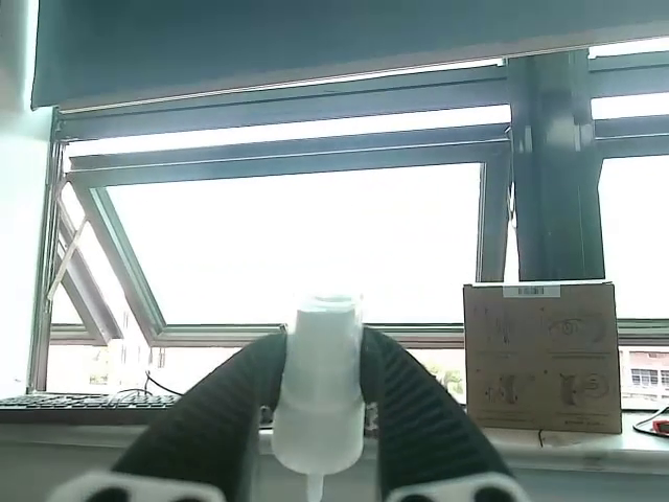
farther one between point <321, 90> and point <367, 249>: point <367, 249>
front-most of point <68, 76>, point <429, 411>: point <429, 411>
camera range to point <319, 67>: 79 centimetres
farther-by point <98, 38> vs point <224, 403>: 79 centimetres
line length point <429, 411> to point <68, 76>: 104 centimetres
